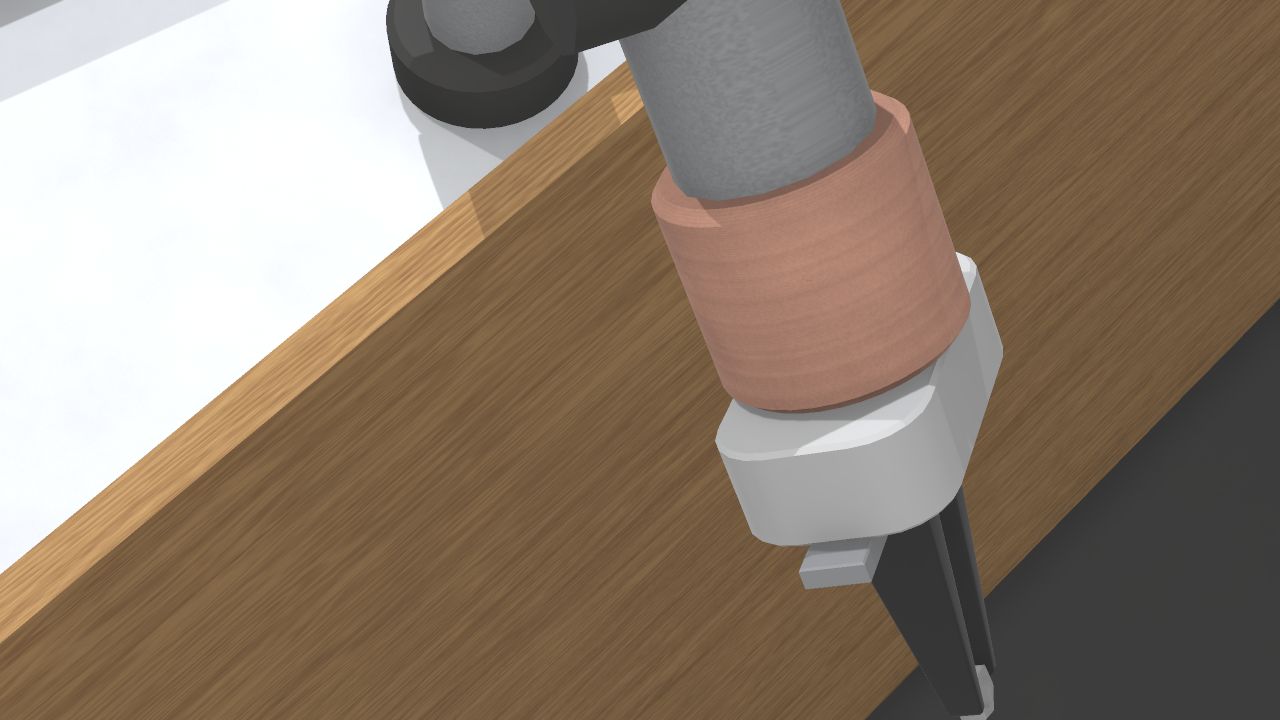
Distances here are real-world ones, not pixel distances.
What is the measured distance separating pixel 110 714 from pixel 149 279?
0.714 ft

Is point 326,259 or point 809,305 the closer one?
point 809,305

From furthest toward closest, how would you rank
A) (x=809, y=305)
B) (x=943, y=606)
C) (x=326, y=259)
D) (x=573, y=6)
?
(x=326, y=259) → (x=943, y=606) → (x=809, y=305) → (x=573, y=6)

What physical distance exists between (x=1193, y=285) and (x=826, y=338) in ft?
4.294

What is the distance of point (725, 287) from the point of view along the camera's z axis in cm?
51.8

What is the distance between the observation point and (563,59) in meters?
1.005

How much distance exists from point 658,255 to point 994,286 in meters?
0.452

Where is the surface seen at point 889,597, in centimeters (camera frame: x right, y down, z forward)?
(6.3, 6.0, 57.1)

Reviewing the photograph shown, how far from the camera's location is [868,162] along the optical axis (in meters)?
0.506

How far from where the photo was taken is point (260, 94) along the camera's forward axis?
103.0cm

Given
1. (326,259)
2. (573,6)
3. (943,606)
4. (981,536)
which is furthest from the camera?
(981,536)

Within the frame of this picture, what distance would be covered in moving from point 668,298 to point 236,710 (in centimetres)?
25.4

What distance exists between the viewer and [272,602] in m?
0.885

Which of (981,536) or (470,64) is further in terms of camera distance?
(981,536)

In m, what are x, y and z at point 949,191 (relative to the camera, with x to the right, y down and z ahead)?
(0.161, -0.088, 1.183)

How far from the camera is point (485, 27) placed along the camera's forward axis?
980 mm

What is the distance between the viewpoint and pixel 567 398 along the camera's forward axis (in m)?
0.977

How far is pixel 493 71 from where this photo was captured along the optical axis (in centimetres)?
99.1

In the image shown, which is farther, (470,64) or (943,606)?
(470,64)

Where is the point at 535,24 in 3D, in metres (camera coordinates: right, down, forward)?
(-0.046, -0.148, 1.003)

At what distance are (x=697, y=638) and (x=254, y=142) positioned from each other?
1.569 feet

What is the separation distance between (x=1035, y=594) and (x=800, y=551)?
0.579 m

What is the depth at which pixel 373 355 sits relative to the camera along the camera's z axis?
0.818 m
